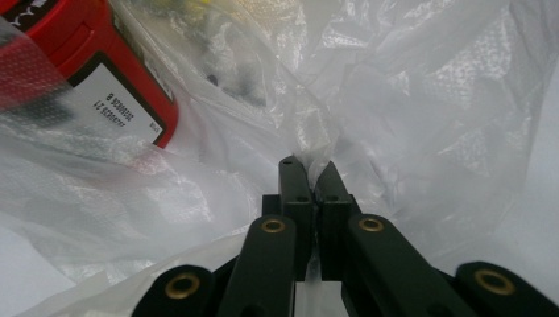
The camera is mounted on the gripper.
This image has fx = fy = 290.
Input: Ranking the spot at pixel (259, 262) and the spot at pixel (310, 160) by distance from the camera, which comes out farther?
Output: the spot at pixel (310, 160)
Input: The spot at pixel (285, 247) — depth?
Output: 6.4 cm
Input: Distance between the spot at pixel (332, 270) and the spot at pixel (285, 247) please
Output: 2.4 cm
